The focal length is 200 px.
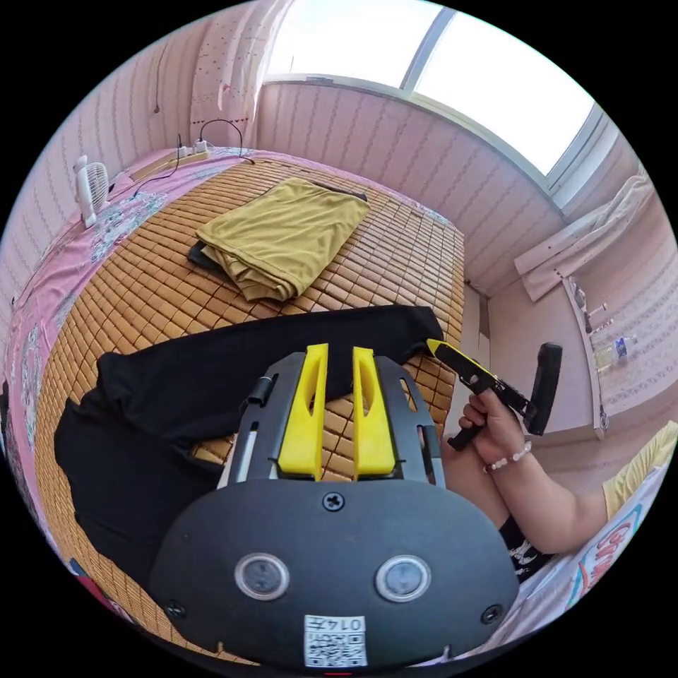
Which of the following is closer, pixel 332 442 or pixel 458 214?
pixel 332 442

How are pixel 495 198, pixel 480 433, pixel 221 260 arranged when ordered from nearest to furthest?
pixel 480 433 < pixel 221 260 < pixel 495 198

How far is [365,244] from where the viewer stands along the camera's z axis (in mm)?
404

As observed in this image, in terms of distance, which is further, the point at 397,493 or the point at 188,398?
the point at 188,398

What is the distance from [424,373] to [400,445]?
267 mm

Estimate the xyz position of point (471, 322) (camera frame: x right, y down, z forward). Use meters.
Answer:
(0.920, -0.172, 1.245)

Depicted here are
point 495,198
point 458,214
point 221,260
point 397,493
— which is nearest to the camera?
point 397,493

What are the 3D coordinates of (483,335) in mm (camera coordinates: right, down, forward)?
(1006, -77, 1216)

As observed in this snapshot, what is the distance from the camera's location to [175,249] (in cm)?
29.4

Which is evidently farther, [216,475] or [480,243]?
[480,243]

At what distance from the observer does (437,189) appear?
91.2cm

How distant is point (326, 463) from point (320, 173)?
77.0 centimetres

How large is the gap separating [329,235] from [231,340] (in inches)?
9.90

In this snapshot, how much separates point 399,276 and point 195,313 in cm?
37.9

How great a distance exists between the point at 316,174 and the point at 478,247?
1187 mm

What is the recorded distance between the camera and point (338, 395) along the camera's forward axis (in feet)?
0.855

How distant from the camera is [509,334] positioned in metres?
1.010

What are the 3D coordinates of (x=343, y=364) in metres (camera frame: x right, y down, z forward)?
(0.002, 0.025, 0.279)

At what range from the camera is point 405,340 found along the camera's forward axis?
1.053 ft

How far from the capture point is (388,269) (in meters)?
0.387

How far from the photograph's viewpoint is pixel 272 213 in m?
0.324

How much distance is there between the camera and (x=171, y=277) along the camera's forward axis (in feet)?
0.891

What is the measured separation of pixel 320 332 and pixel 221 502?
0.260 meters
